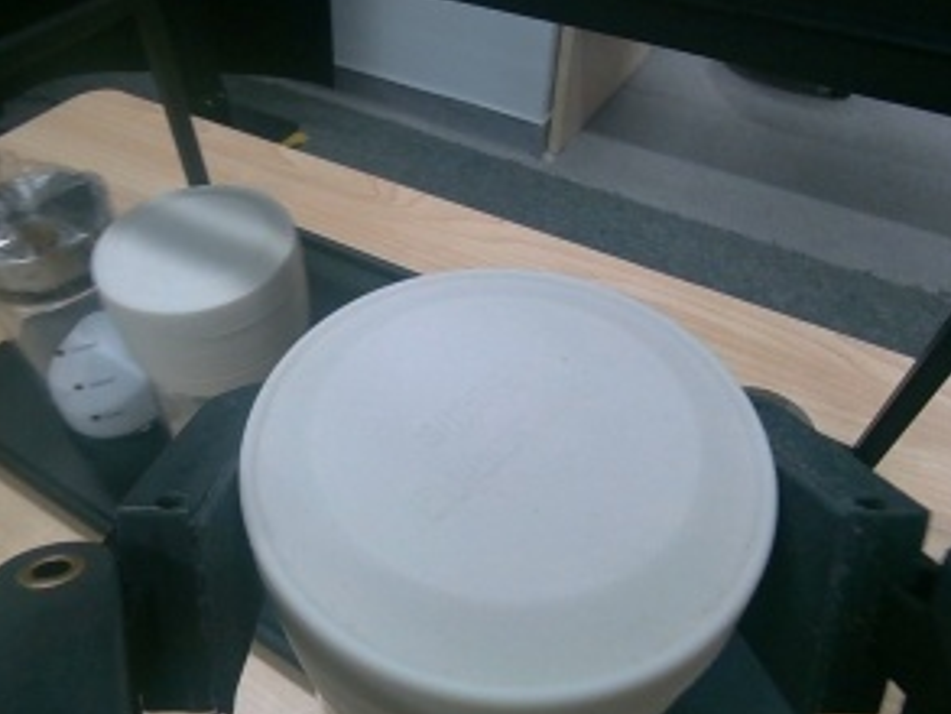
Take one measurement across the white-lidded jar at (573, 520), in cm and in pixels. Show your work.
Actual size ~ 5.3 cm
Endpoints: (245, 520), (774, 520)
Apparent size = 774 - 245 = 529 px
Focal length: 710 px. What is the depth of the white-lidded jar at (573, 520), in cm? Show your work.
Distance = focal length * actual size / apparent size = 710 * 5.3 / 529 = 7.1 cm
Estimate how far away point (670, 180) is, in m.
1.643
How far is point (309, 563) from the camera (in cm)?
6.6
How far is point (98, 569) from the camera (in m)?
0.065
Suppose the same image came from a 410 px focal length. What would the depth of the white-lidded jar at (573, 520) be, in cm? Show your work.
Distance = focal length * actual size / apparent size = 410 * 5.3 / 529 = 4.1 cm
